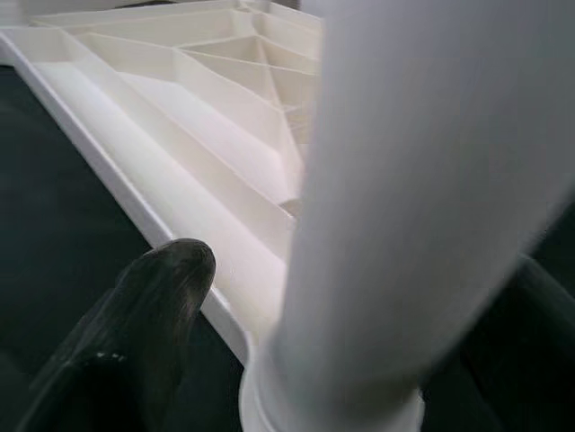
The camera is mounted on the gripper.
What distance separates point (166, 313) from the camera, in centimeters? About 7 cm
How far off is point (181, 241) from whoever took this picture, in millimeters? About 94 mm
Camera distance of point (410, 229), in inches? About 3 in
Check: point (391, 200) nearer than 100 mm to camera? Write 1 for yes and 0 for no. 1
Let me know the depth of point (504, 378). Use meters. About 0.07 m
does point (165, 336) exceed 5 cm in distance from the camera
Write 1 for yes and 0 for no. 1
